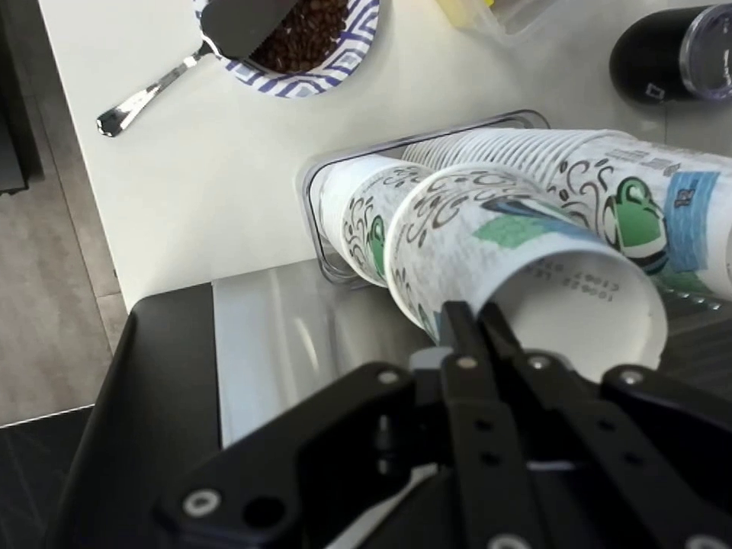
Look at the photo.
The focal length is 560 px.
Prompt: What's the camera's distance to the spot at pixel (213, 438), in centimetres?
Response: It's about 28.6 centimetres away.

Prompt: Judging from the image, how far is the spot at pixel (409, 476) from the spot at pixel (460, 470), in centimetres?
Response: It's about 4.4 centimetres.

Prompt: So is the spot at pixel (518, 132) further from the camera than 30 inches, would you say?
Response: no

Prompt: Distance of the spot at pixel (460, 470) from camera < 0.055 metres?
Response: no

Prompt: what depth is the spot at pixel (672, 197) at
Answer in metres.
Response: Roughly 0.258 metres from the viewpoint.

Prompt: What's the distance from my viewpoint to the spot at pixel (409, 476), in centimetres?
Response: It's about 12.6 centimetres away.

